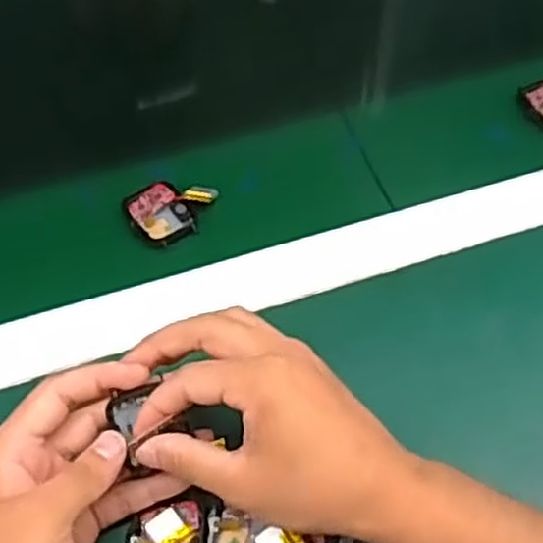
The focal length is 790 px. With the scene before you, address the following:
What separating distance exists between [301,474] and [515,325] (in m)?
0.190

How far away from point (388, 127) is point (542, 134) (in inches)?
4.19

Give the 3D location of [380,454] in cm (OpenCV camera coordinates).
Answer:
(4.8, 8.1, 34.5)

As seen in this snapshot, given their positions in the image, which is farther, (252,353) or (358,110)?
(358,110)

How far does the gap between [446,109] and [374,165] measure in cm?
6.9

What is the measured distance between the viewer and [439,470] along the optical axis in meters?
0.349

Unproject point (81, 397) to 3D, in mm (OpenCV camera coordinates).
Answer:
(-90, 60, 377)

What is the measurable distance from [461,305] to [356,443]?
16.3 cm

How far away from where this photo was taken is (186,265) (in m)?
0.505

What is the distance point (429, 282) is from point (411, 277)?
11 millimetres

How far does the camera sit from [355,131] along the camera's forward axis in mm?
553

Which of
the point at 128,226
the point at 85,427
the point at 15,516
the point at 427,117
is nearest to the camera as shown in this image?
the point at 15,516

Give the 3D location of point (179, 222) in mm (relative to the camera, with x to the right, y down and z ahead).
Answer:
(-59, -31, 508)

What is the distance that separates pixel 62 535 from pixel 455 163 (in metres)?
0.343

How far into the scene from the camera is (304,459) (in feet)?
1.116

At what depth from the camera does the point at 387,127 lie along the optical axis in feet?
1.808

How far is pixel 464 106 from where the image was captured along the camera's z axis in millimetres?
553

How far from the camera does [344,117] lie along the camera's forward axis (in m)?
0.560

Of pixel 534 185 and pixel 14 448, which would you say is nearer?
pixel 14 448

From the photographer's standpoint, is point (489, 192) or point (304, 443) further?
point (489, 192)

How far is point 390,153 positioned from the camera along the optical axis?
0.540 meters

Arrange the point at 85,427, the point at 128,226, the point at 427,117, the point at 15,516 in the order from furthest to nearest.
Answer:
the point at 427,117, the point at 128,226, the point at 85,427, the point at 15,516

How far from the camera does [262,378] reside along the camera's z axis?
34.1 cm
